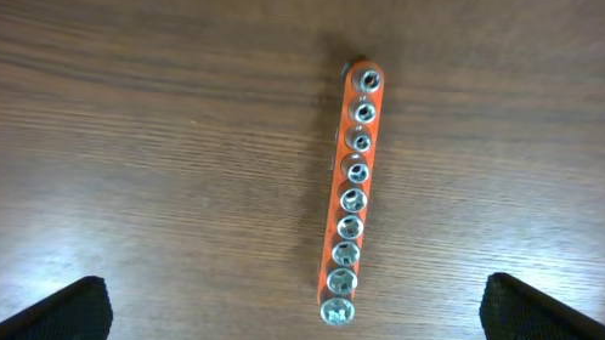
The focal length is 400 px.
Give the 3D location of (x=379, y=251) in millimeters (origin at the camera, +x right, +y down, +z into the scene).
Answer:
(39, 42, 202)

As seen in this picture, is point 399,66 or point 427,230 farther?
point 427,230

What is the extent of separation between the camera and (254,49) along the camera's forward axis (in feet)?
0.563

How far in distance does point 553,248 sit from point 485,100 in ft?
0.288

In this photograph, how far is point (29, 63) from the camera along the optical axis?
174 millimetres

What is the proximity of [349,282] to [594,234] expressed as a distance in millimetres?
129

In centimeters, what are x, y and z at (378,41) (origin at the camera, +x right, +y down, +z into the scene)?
(3.3, -5.6, 17.2)

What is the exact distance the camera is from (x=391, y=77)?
17.6cm

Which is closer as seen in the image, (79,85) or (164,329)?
(79,85)

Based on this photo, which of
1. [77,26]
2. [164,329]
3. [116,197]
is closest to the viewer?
[77,26]

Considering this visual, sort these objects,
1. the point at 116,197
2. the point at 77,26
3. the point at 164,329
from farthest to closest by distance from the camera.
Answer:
the point at 164,329 → the point at 116,197 → the point at 77,26

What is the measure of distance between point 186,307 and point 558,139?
0.205m

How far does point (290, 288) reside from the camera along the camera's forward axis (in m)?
0.209

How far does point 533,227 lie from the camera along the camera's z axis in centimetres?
19.9

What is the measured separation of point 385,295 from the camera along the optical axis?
0.692 feet

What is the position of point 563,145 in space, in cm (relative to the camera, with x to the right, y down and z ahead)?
(12.3, -1.2, 18.6)

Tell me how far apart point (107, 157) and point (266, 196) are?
0.078 m

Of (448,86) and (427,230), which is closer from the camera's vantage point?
(448,86)

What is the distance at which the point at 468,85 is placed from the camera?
17.7 centimetres

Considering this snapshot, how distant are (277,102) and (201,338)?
13.7 centimetres

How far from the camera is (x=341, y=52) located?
173mm

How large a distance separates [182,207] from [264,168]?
1.79 inches

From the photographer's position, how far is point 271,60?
17.3 cm
